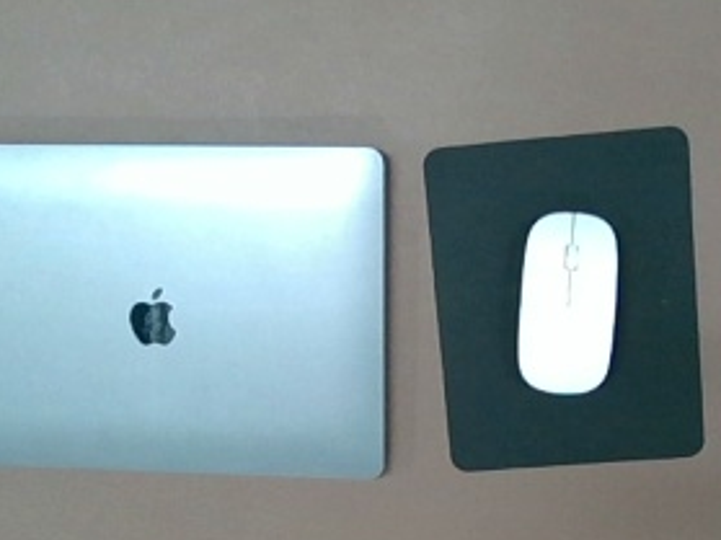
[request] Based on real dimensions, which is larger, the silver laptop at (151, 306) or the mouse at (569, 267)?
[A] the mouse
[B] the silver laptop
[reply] [B] the silver laptop
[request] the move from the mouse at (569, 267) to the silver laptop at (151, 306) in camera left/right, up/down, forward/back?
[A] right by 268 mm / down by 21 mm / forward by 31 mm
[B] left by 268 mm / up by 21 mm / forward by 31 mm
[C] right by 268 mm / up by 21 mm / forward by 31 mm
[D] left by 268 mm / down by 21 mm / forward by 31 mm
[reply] [D] left by 268 mm / down by 21 mm / forward by 31 mm
